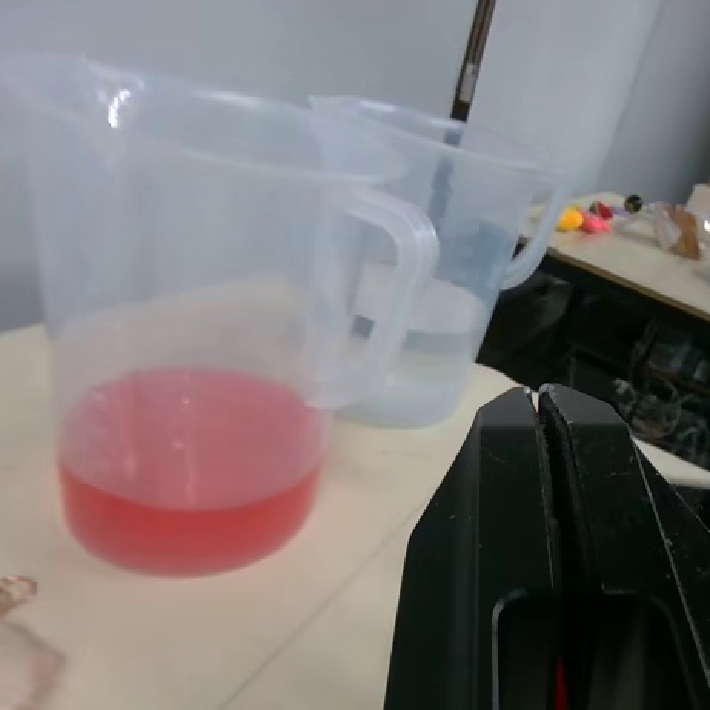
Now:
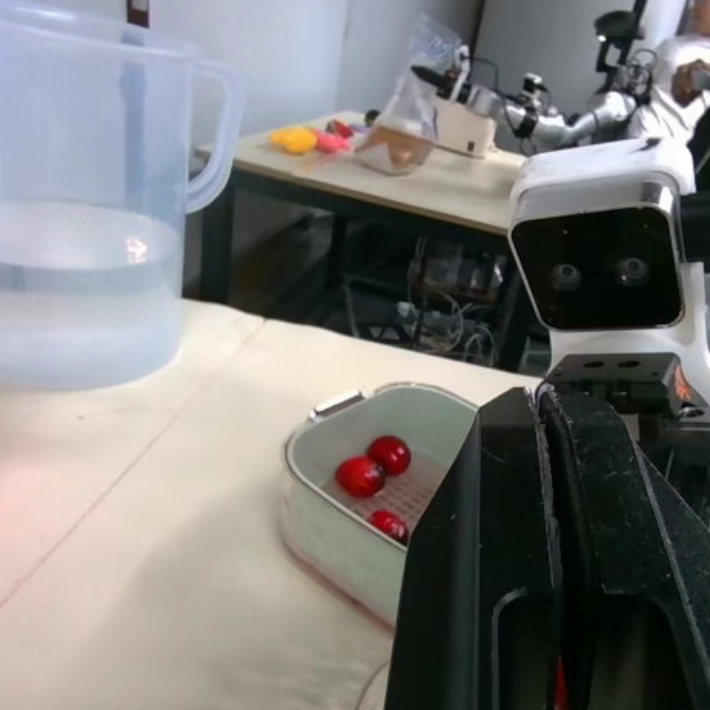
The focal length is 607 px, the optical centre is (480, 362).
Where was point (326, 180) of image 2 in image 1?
[587, 260]
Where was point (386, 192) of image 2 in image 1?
[642, 279]
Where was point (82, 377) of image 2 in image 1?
[387, 416]
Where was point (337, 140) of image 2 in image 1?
[600, 221]
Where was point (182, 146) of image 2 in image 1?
[510, 235]
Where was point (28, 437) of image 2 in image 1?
[344, 460]
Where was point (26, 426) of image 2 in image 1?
[344, 450]
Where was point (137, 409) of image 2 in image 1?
[424, 455]
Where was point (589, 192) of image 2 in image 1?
out of view
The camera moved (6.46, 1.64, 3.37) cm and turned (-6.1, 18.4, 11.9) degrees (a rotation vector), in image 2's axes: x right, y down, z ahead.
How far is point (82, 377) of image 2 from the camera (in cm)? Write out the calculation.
In image 1: (387, 416)
Lens distortion: too large to triangulate
Depth: about 47.0 cm
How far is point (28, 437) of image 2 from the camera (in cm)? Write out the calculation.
In image 1: (344, 460)
Lens distortion: too large to triangulate
Depth: about 41.7 cm
